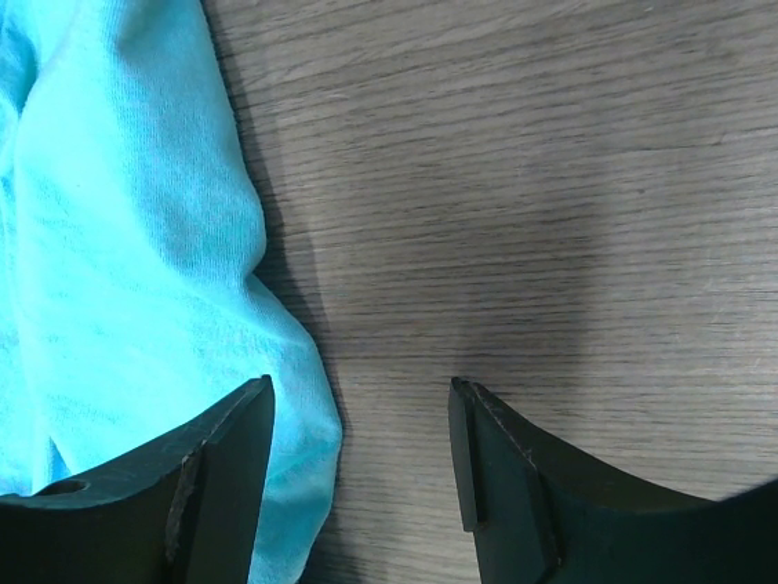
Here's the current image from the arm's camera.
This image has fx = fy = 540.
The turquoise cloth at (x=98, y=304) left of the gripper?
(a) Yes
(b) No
a

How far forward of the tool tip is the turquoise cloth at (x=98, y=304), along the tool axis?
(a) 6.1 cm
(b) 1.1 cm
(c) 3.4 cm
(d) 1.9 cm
c

